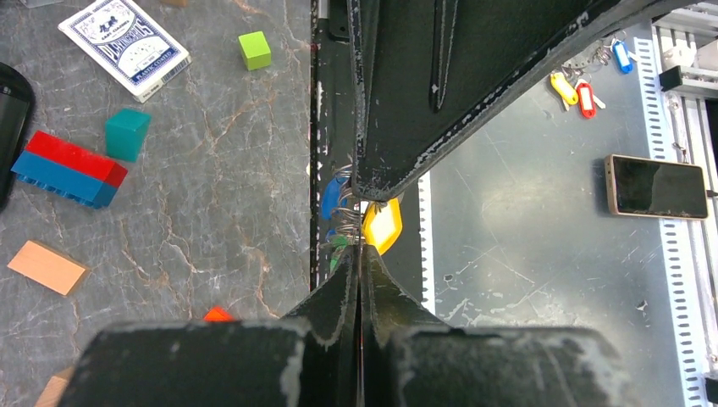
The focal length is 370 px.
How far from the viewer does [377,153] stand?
0.110 m

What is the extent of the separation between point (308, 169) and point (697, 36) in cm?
65.0

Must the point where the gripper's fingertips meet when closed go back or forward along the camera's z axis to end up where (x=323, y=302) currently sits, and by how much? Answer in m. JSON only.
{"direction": "back", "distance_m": 0.063}

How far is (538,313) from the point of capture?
421 mm

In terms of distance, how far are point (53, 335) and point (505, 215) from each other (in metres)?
0.456

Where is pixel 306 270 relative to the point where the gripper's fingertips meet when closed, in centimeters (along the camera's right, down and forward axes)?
(-5.6, 4.7, 21.6)

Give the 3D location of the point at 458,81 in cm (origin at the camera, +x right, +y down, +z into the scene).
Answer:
(2.4, -3.1, 9.2)

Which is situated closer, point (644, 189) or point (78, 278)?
point (78, 278)

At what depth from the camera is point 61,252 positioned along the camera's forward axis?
1.032 ft

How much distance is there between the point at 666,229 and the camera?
0.492 metres

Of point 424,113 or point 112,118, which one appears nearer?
point 424,113

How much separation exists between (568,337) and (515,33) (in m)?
0.073

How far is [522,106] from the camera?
46.3 centimetres

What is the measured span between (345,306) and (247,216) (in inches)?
11.66

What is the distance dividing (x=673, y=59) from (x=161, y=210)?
70.8 centimetres

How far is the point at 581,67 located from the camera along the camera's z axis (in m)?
0.492

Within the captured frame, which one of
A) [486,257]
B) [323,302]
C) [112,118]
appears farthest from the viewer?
[486,257]

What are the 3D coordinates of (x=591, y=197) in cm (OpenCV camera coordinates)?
(29.1, -1.0, 46.7)

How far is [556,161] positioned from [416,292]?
251 millimetres

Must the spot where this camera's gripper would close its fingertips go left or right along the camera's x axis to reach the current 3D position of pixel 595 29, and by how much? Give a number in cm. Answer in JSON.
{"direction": "right", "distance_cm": 5.4}

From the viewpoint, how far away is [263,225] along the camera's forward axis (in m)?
0.361

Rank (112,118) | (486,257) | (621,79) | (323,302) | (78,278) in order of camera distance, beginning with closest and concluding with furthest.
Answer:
(323,302), (78,278), (112,118), (486,257), (621,79)

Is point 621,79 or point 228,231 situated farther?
point 621,79

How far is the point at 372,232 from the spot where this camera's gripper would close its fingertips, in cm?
1.4

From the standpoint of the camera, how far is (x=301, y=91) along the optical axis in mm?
392

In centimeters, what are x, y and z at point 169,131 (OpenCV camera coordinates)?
(-18.9, -7.1, 35.3)

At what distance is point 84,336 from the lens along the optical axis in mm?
309
